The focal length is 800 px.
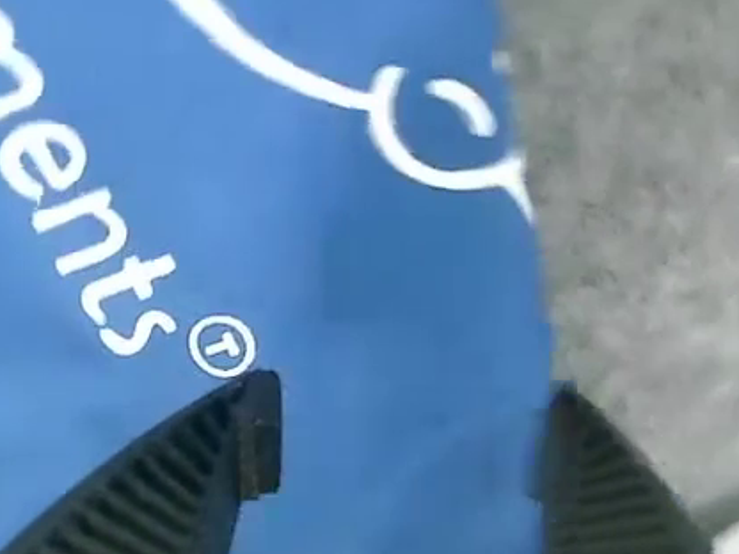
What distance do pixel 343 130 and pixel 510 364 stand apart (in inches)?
2.33

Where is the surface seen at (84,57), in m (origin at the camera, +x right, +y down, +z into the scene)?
(-0.049, -0.038, 0.137)

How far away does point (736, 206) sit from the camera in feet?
0.547

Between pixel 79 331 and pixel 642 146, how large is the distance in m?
0.114

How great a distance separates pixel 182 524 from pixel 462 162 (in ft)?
0.289

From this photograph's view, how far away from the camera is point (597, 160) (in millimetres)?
161

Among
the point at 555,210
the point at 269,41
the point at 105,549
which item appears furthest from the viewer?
the point at 555,210

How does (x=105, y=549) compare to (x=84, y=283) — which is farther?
(x=84, y=283)

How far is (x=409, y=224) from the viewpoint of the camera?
5.96 inches

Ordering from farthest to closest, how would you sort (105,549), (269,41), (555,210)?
(555,210) > (269,41) > (105,549)

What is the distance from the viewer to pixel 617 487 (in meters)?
0.104

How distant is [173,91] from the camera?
13.7cm

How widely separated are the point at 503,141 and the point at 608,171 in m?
0.023

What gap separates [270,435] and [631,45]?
9.9 centimetres

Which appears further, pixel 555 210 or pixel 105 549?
pixel 555 210

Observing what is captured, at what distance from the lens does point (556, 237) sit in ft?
0.544

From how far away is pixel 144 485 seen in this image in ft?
0.333

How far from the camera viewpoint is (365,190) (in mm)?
146

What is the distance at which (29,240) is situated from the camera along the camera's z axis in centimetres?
14.5

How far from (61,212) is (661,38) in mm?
116

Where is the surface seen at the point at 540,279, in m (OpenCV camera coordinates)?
(0.036, 0.001, 0.168)

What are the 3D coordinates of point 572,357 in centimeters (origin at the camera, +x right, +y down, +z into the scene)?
(4.4, 1.8, 17.6)
